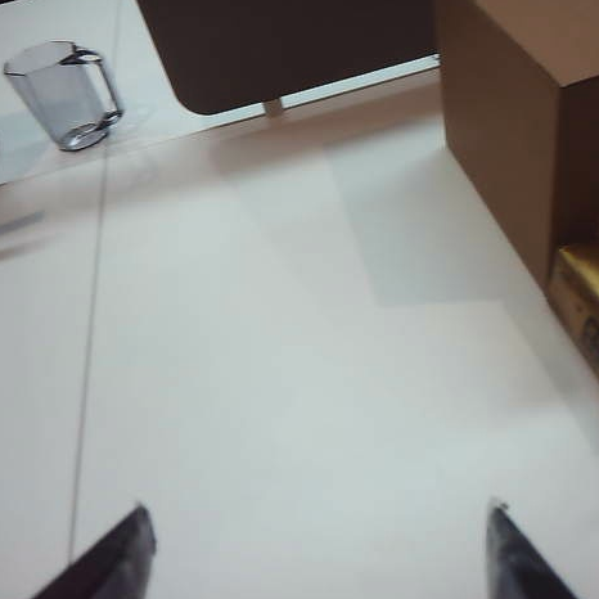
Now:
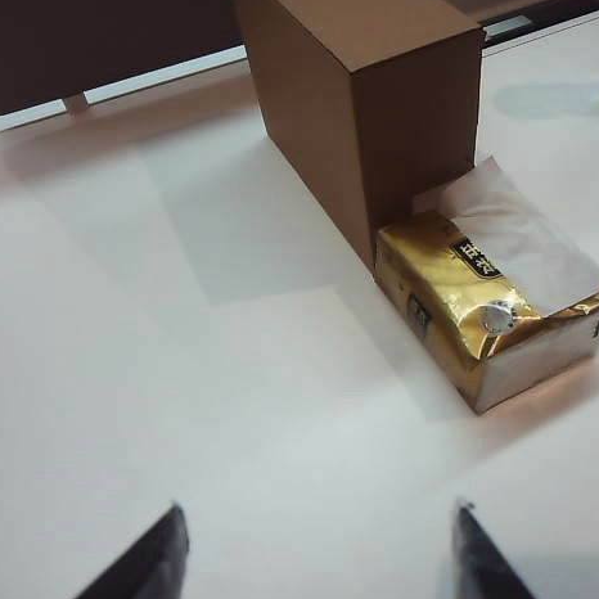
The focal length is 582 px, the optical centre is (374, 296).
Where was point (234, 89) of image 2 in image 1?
[418, 99]
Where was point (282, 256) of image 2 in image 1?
[451, 265]
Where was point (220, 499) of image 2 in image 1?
[378, 492]
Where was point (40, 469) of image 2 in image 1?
[221, 434]
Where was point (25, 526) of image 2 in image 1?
[204, 483]
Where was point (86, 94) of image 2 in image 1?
[283, 99]
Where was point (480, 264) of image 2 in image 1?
out of view
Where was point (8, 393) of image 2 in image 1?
[200, 362]
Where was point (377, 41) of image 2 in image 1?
[590, 56]
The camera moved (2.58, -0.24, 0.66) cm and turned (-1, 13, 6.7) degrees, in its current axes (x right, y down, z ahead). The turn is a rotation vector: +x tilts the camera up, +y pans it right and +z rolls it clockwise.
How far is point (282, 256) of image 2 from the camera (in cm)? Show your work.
Same point in image 1: (451, 265)
Lens distortion: small
Corrected for the turn = (451, 265) rotated by (1, -13, -6.7) degrees = (314, 254)
Disparity in x = 314 - 282 = 32 px
Pixels from centre = 314 - 374 = -60 px
Depth = (focal length * move right - pixels from centre * move ahead) / disparity = (582 * 2.58 - (-60) * 0.66) / 32 = (1501.56 - (-39.6)) / 32 = 1541.16 / 32 = 48.2 cm
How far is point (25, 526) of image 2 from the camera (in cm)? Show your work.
Same point in image 1: (204, 483)
Lens distortion: small
Corrected for the turn = (204, 483) rotated by (1, -13, -6.7) degrees = (75, 517)
Disparity in x = 75 - 25 = 50 px
Pixels from centre = 75 - 374 = -299 px
Depth = (focal length * move right - pixels from centre * move ahead) / disparity = (582 * 2.58 - (-299) * 0.66) / 50 = (1501.56 - (-197.34)) / 50 = 1698.9 / 50 = 34.0 cm
